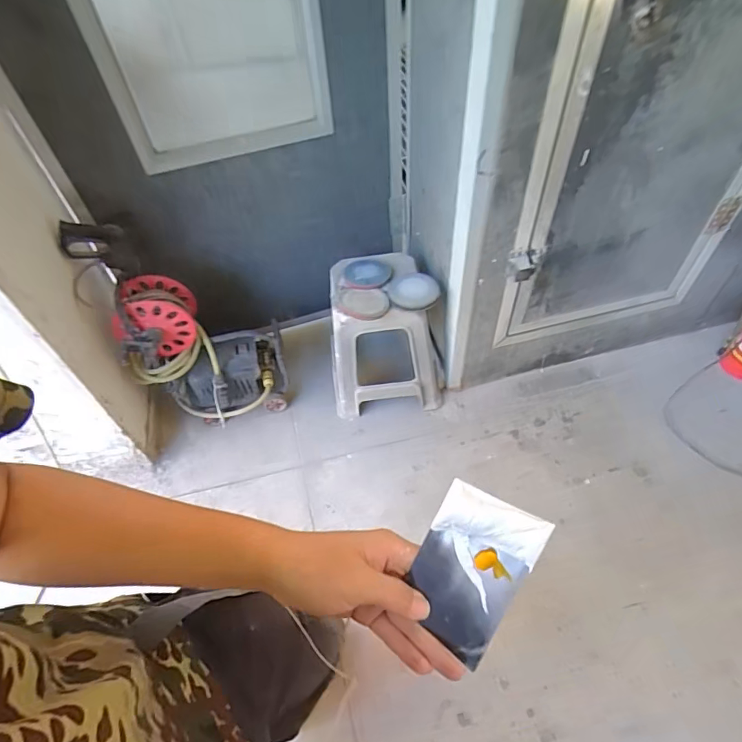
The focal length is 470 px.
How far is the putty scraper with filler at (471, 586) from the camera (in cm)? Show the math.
Edges: (505, 501), (437, 639)
Actual size ≈ 11.1 cm
Size in the image = √((505 - 437)² + (639 - 501)²) = 154 px
Distance from the camera = focal length · actual size / size in the image = 470 · 11.1 / 154 = 33.9 cm
